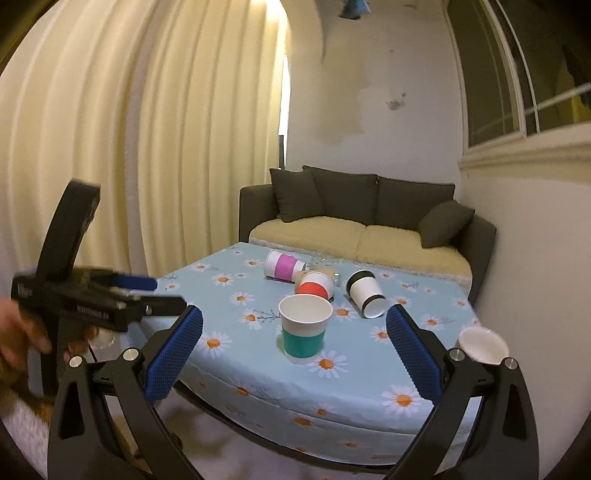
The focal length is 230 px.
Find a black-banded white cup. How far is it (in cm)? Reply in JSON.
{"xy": [364, 289], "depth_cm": 44.4}
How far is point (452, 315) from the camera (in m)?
0.417
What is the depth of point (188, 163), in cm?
102.2
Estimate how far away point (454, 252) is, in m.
0.921
